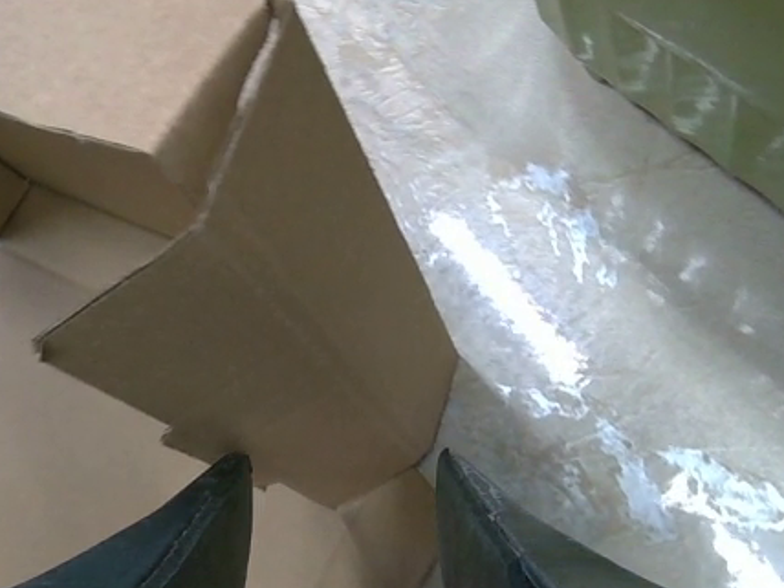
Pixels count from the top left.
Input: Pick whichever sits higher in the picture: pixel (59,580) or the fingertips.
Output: The fingertips are higher in the picture.
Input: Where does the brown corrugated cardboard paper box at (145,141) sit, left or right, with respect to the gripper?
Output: From what I can see, left.
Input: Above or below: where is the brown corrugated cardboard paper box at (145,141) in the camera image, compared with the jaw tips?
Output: The brown corrugated cardboard paper box at (145,141) appears above the jaw tips in the camera image.
